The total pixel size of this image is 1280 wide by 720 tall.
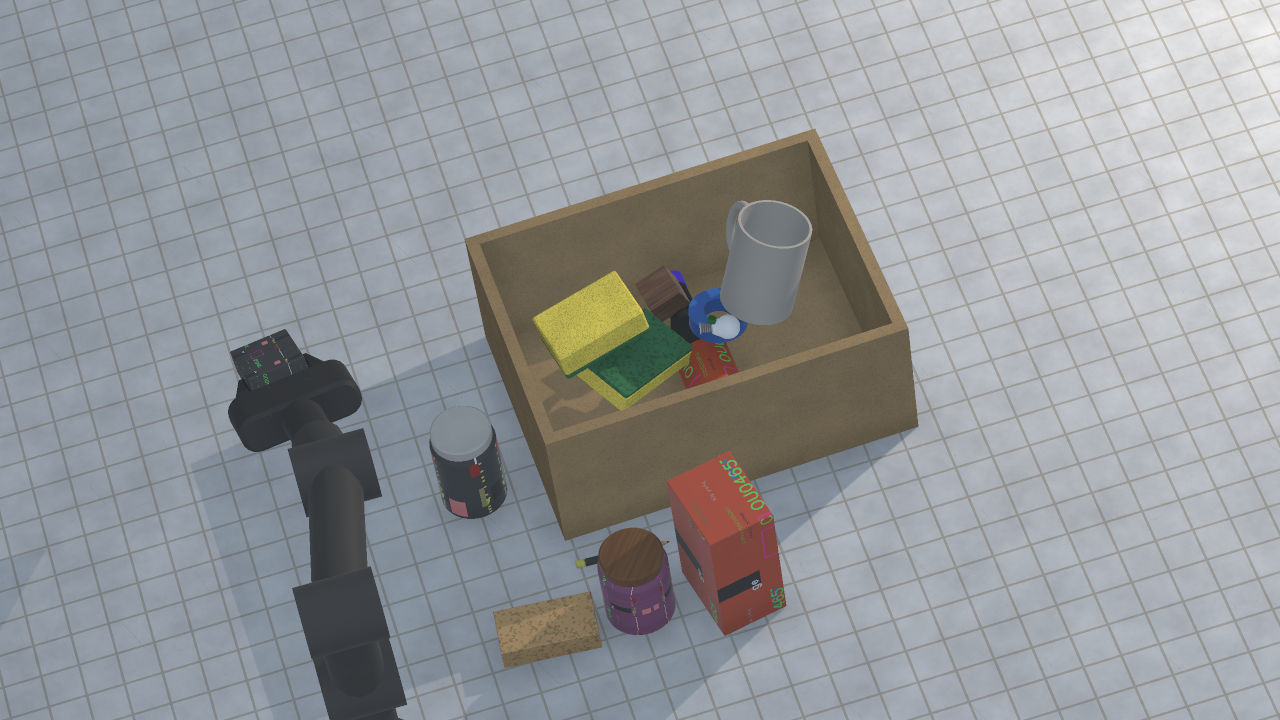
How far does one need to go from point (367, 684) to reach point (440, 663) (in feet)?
0.882

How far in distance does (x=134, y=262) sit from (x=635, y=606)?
806mm

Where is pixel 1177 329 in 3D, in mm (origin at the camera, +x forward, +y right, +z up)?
(5099, 582, 33)

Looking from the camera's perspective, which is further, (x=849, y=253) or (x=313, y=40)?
(x=313, y=40)

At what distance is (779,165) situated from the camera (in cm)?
511.5

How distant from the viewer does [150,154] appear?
5.418 meters

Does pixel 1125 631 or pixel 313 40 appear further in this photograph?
pixel 313 40

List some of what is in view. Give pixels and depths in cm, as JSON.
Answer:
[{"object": "jar", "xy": [467, 462], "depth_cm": 496.4}]

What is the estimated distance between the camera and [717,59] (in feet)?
17.761

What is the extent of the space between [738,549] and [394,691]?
0.390 m

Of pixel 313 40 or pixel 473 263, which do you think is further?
pixel 313 40

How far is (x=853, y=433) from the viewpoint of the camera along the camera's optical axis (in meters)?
5.029

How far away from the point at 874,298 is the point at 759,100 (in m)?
0.455

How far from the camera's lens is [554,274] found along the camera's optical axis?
5.134 metres

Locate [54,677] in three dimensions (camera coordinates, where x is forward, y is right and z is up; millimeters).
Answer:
(4974, -619, -335)

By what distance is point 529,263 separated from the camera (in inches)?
201.07

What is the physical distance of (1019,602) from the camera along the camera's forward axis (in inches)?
192.90

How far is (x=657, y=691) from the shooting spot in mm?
4880
